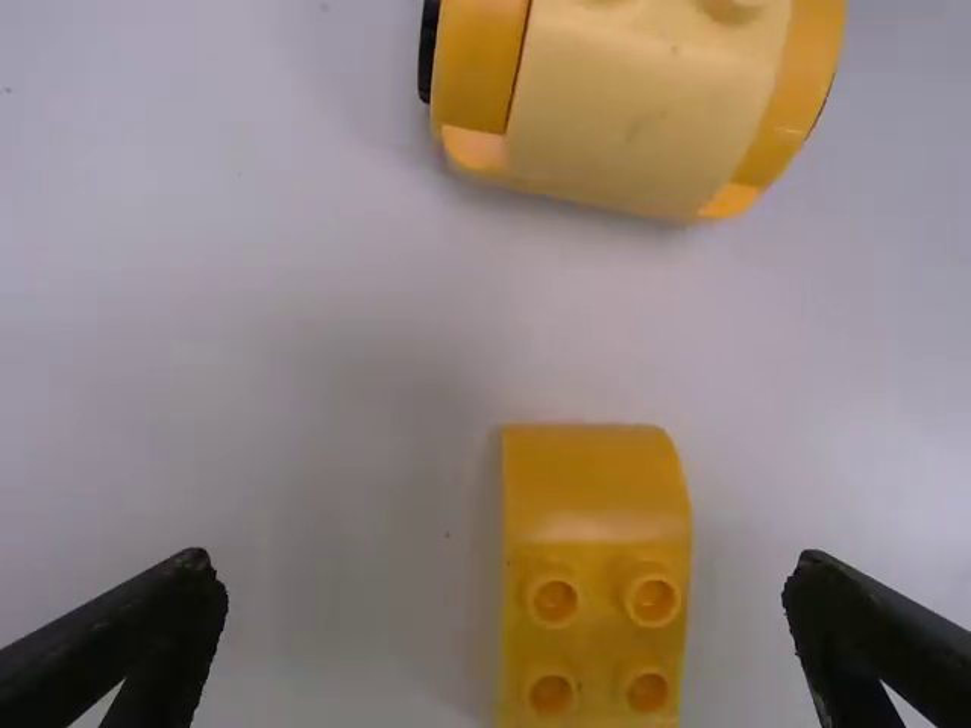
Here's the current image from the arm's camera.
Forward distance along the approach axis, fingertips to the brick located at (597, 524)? I'd say 0.2 inches.
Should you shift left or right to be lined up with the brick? Right!
